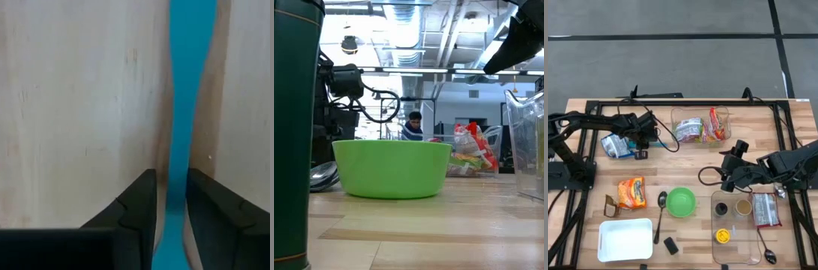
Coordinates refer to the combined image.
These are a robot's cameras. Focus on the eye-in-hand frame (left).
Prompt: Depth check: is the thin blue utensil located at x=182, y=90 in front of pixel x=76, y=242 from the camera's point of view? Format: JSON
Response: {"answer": false}

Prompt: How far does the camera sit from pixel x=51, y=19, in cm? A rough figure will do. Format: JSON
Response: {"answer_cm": 11}

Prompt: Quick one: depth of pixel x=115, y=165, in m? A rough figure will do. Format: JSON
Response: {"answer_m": 0.11}

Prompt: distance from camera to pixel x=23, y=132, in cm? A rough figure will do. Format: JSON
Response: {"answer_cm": 12}

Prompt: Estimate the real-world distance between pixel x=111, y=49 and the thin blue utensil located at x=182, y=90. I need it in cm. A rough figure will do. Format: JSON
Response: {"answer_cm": 4}

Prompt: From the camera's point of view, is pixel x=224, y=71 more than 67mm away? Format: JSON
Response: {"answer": true}

